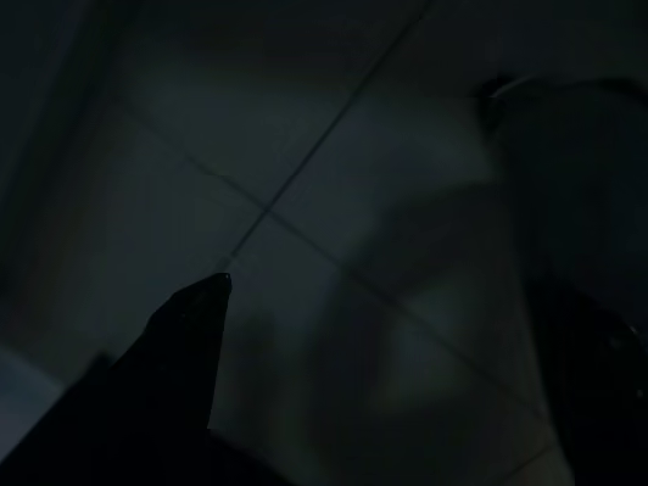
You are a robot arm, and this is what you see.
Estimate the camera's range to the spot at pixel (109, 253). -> 78.9 centimeters
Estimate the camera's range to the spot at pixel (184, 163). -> 64.4 centimeters
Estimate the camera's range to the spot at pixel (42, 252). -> 82.0 centimeters
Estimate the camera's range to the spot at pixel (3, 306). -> 84.5 centimeters
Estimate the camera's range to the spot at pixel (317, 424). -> 81.1 centimeters
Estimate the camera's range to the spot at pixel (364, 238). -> 61.8 centimeters
